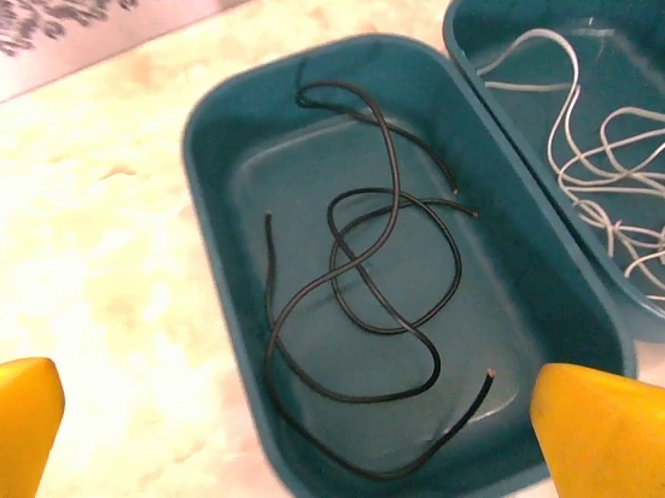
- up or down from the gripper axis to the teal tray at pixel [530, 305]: Down
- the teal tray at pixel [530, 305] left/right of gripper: Right
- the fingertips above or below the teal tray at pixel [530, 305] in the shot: Below
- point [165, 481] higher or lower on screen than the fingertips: Lower
